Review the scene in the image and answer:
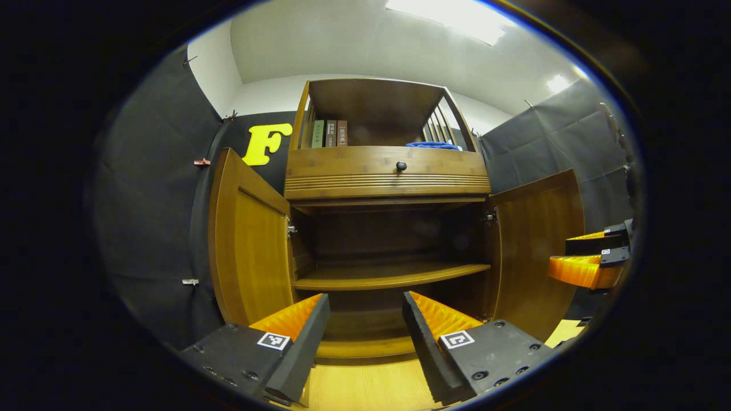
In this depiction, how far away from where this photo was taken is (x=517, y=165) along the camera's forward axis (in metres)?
0.894

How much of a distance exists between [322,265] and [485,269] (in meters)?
0.599

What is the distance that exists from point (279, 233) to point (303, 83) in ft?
5.708

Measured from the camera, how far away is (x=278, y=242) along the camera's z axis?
0.311 metres

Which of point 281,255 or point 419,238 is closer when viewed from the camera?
point 281,255

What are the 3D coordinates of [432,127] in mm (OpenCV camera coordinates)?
(356, -478, 813)

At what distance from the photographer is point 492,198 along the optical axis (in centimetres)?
41.2

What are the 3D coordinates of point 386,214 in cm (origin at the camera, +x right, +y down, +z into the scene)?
(9.6, 2.8, 74.9)

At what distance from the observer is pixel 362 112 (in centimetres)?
77.1

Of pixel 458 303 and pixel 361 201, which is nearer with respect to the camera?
pixel 361 201

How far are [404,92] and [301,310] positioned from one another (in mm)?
874

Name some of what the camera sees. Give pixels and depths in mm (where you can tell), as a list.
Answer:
- cabinet (388, 170): 429 mm
- blue cloth (434, 145)

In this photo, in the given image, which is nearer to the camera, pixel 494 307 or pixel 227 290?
pixel 227 290

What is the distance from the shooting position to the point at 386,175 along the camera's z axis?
0.426 m

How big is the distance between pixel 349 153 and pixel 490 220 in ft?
1.438

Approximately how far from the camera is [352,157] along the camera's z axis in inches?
17.17

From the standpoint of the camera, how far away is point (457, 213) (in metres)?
0.602

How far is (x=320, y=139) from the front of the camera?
2.286 feet
